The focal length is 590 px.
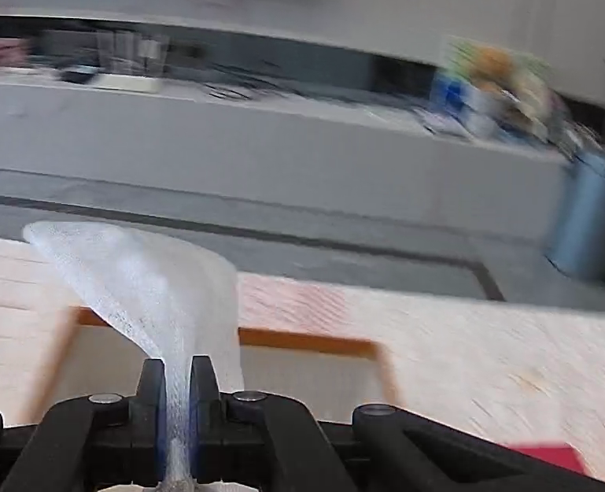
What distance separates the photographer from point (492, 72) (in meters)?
1.761

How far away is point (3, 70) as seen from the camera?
5.367 feet

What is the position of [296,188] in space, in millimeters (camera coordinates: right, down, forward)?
(-15, -168, 1733)

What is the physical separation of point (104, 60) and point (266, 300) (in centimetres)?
140.6

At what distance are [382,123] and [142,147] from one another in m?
0.707

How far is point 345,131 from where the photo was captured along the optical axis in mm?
1664

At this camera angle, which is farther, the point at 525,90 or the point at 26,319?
the point at 525,90

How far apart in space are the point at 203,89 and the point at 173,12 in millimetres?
272

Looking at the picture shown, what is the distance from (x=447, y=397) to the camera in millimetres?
510

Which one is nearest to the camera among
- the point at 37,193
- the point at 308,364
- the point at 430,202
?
the point at 308,364

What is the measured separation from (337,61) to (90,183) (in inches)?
33.76

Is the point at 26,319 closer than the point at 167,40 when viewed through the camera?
Yes

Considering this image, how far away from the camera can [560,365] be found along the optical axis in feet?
1.915

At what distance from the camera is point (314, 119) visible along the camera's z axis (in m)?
1.642

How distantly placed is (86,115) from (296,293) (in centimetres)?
122.5

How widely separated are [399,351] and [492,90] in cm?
140.6

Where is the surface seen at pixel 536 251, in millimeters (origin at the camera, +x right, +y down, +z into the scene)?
(768, 21, 1808)

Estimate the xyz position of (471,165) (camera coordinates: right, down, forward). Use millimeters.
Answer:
(519, -236, 1724)

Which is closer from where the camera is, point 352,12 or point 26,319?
point 26,319

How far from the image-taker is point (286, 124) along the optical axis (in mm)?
1646

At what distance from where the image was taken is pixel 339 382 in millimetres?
381

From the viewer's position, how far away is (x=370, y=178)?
1729 millimetres

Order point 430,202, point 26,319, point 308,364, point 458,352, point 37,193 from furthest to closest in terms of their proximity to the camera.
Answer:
point 430,202 > point 37,193 > point 458,352 > point 26,319 > point 308,364
